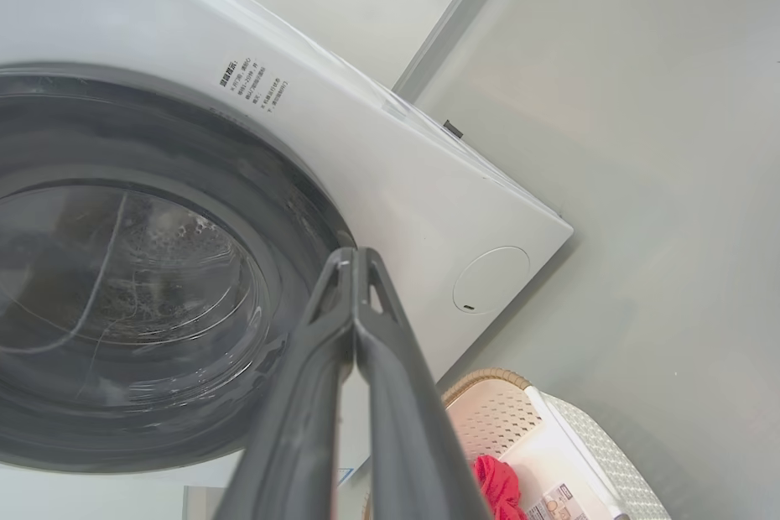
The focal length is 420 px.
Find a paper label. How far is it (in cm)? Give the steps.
Location: (249, 80)
Endpoints: (240, 101), (265, 66)
Apparent span = √((265 − 240)² + (101 − 66)²) = 43 px
Real span ≈ 3.6 cm
Depth = focal length × real span ÷ apparent span = 420 × 3.6 ÷ 43 = 35.2 cm
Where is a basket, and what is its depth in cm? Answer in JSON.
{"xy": [517, 424], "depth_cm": 47.6}
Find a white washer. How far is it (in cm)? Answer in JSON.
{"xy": [115, 152], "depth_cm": 33.5}
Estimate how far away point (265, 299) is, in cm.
46.9
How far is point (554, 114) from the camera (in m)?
0.698
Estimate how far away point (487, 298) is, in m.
0.570
